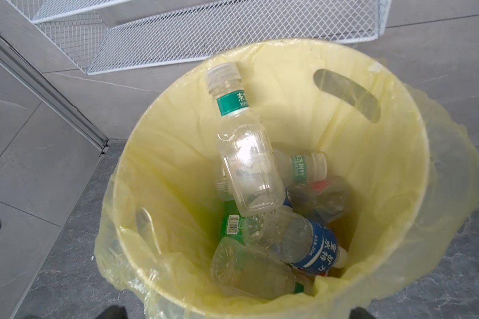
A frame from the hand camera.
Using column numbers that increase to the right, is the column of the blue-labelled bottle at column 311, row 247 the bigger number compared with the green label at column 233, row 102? yes
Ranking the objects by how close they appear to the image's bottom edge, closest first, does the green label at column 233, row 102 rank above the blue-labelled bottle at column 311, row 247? no
